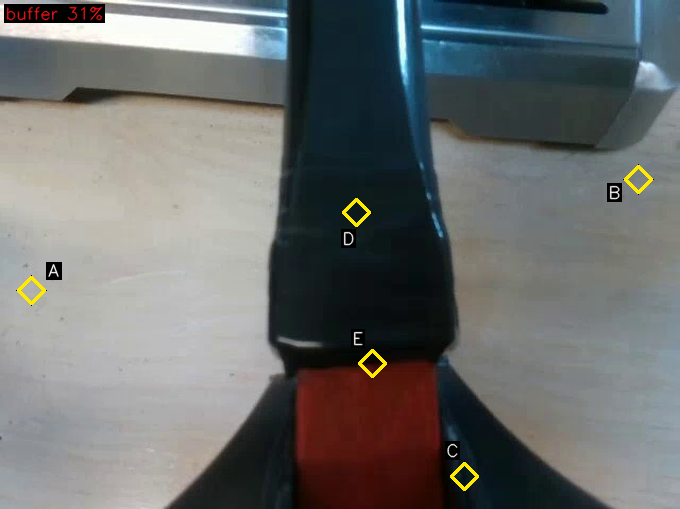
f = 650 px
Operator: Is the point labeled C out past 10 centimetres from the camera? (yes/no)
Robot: no
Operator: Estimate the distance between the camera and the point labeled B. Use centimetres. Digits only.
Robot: 29.3
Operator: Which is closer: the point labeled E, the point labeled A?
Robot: point labeled E
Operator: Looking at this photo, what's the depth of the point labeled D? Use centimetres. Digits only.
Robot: 9.3
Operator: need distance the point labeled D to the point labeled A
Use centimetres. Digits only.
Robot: 22.7
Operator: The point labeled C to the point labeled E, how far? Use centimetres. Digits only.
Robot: 2.1
